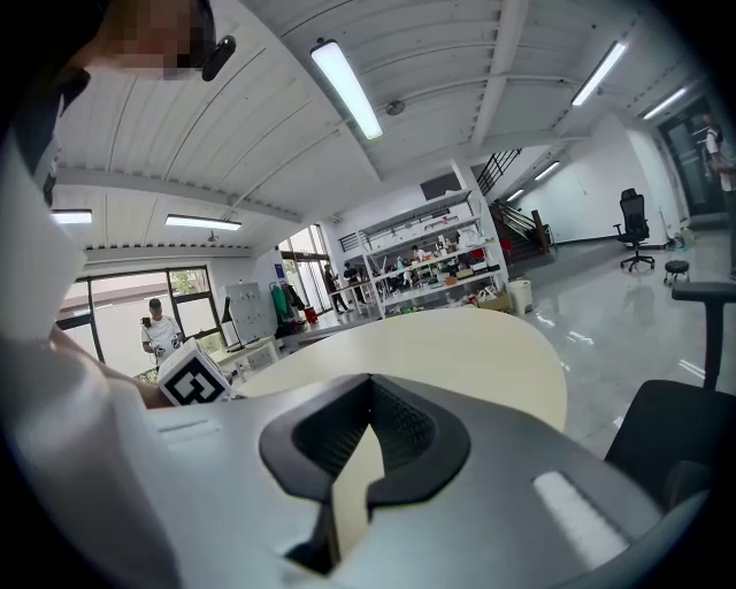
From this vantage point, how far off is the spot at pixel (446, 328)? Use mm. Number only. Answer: 590
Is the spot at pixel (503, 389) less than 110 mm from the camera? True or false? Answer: false
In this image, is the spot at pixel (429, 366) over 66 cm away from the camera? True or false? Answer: false
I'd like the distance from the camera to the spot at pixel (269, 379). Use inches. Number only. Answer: 23.5
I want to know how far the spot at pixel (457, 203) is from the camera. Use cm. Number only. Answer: 254.9
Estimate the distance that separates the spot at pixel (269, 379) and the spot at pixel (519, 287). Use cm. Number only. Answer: 249.6
